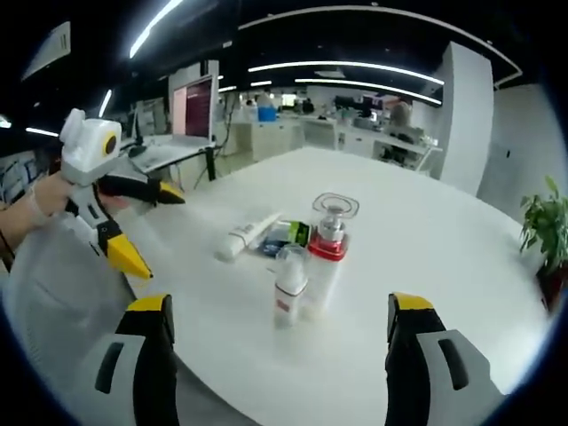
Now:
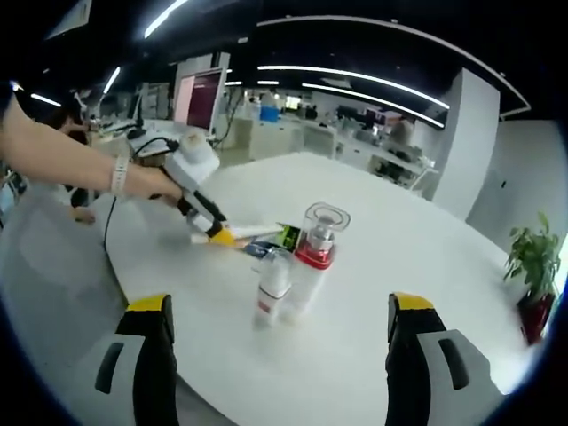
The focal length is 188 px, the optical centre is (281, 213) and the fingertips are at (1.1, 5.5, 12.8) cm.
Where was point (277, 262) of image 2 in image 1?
[290, 258]
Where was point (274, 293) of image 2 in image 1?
[291, 290]
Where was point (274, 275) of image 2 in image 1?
[289, 272]
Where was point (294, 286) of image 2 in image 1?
[310, 281]
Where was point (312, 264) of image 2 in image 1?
[326, 256]
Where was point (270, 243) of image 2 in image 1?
[282, 241]
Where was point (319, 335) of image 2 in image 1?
[340, 329]
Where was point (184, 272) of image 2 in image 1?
[200, 278]
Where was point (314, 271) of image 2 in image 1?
[329, 263]
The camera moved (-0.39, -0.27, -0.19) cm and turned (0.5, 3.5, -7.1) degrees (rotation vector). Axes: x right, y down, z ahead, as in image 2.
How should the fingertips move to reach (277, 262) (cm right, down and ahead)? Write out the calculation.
In image 1: (290, 258)
Lens distortion: small
Corrected for the turn = (290, 258) rotated by (-0.5, -3.5, 7.1) degrees = (273, 260)
Disparity in x = 273 - 277 = -4 px, too small to triangulate
Depth by eye: about 16.8 cm
Right of the camera = (x - centre x) * depth / focal length = (277 - 281) * 16.8 / 188 = -0.4 cm
Down from the camera = (y - centre y) * depth / focal length = (262 - 213) * 16.8 / 188 = 4.4 cm
From the fingertips = (right, down, depth) - fingertips = (-0.4, 4.4, 16.8) - (1.1, 5.5, 12.8) = (-1.5, -1.1, 4.0) cm
Between the fingers? no
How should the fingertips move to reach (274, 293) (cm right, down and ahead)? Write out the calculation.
In image 1: (291, 290)
Lens distortion: small
Corrected for the turn = (291, 290) rotated by (-0.5, -3.5, 7.1) degrees = (270, 292)
Disparity in x = 270 - 274 = -4 px, too small to triangulate
Depth by eye: about 17.4 cm
Right of the camera: about -0.6 cm
Down from the camera: about 7.8 cm
From the fingertips = (right, down, depth) - fingertips = (-0.6, 7.8, 17.4) - (1.1, 5.5, 12.8) = (-1.7, 2.3, 4.6) cm
Between the fingers? no
